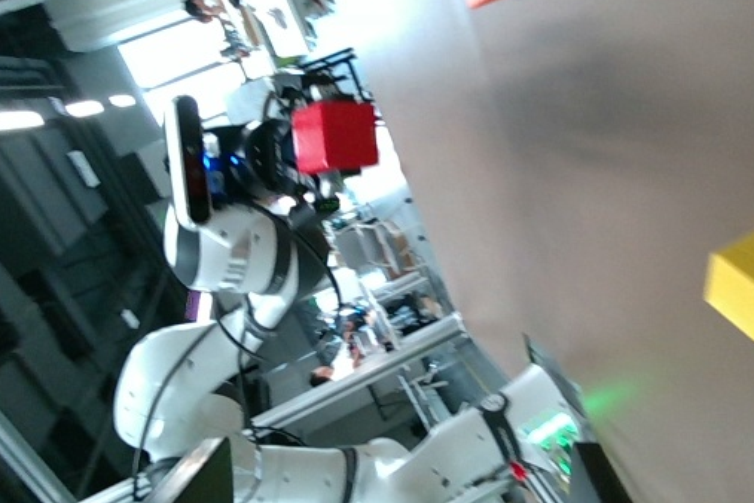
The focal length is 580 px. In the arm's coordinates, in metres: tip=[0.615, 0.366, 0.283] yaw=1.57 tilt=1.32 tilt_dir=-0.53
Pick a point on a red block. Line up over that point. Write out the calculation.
Red block: at (333, 131)
Where the gripper would land: right of the image
Offset right in the image ≈ -0.275 m
Offset up in the image ≈ -0.201 m
Image right, in the arm's axes = (cos(yaw), sin(yaw)) = (cos(1.57), sin(1.57)) = (0.001, 1.000)
Image up, in the arm's axes = (-sin(yaw), cos(yaw)) = (-1.000, 0.001)
Move = offset right · image right + offset up · image up = -0.275 · (0.001, 1.000) + (-0.201) · (-1.000, 0.001) = (0.201, -0.275) m
Target = tip + move = (0.615, 0.366) + (0.201, -0.275) = (0.816, 0.091) m
Length of the move = √(0.201² + (-0.275)²) = 0.341 m
Lined up before the move (within 0.02 m)? 0.341 ≥ 0.02, so no
